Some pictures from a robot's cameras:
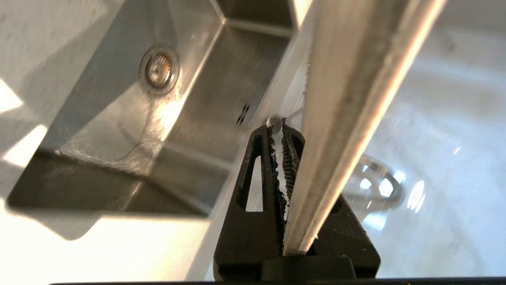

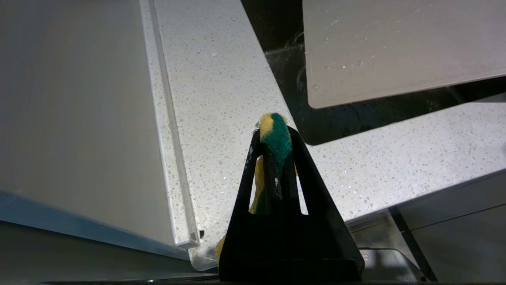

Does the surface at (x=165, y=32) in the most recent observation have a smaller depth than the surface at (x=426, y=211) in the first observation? yes
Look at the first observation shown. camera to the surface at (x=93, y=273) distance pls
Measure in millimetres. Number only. 307
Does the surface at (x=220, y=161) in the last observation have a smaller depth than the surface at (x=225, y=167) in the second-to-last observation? yes
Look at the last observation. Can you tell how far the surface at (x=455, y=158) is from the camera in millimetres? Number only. 321
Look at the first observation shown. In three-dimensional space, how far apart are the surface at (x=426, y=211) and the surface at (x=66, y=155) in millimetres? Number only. 727
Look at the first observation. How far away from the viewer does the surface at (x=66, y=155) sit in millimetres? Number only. 446
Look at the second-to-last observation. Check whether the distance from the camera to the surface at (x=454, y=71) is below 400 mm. no
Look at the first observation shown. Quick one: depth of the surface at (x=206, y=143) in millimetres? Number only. 622
